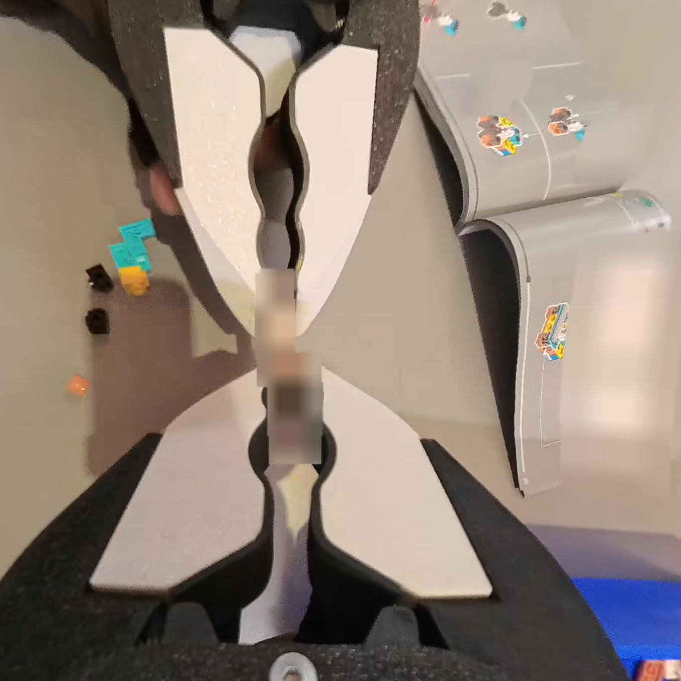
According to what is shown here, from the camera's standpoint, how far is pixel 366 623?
0.066 metres

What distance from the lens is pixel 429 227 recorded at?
0.268 m

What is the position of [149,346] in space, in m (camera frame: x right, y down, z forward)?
(-0.098, 0.004, 0.196)

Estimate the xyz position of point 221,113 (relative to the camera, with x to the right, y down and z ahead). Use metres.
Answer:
(-0.037, -0.067, 0.129)

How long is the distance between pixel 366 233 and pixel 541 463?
0.177m

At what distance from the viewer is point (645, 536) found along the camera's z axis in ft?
0.930

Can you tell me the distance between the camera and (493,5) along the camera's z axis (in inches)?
12.16

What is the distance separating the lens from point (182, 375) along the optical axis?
199 mm

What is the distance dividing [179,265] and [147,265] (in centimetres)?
1.6

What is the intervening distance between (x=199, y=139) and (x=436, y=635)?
0.454 feet

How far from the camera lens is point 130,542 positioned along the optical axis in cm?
6.2

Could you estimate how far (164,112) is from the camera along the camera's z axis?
124 mm

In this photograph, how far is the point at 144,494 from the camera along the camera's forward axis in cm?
7.2

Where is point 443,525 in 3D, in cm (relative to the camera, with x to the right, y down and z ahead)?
(1.9, 3.5, 7.4)

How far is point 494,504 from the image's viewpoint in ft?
0.265

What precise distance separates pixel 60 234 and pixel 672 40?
451 millimetres

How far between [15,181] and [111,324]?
0.080 m

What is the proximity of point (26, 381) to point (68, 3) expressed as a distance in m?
0.165
